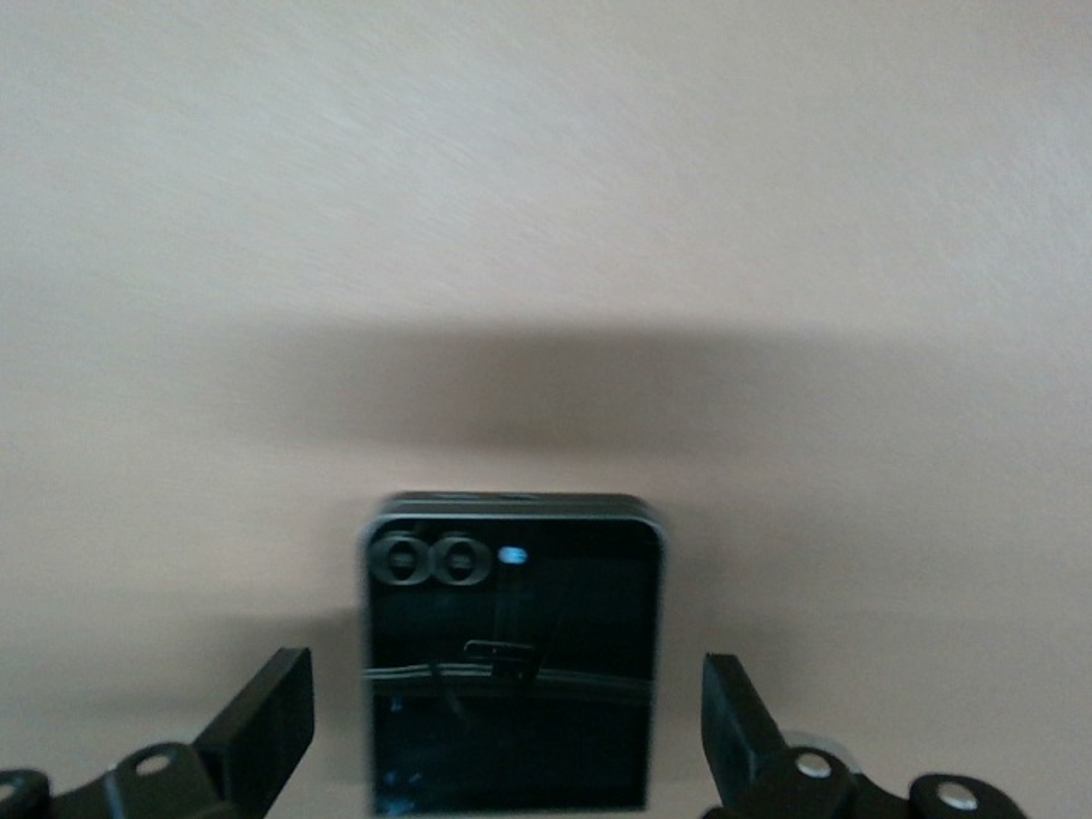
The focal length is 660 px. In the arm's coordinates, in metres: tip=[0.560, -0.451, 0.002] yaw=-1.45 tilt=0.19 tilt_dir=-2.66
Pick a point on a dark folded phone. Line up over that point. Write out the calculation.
Dark folded phone: at (511, 674)
Where the gripper would land: (509, 666)
Gap right in the image ≈ 0.000 m
Gap up in the image ≈ 0.004 m
Image right, in the arm's axes = (cos(yaw), sin(yaw)) = (cos(-1.45), sin(-1.45)) = (0.121, -0.993)
Image up, in the arm's axes = (-sin(yaw), cos(yaw)) = (0.993, 0.121)
Move = gap right * image right + gap up * image up = 0.000 * (0.121, -0.993) + 0.004 * (0.993, 0.121) = (0.004, 0.000) m
Target = tip + move = (0.560, -0.451) + (0.004, 0.000) = (0.564, -0.451) m
Length of the move = sqrt(0.004^2 + 0.000^2) = 0.004 m
Lined up before moving (within 0.02 m)? 0.004 < 0.02, so yes
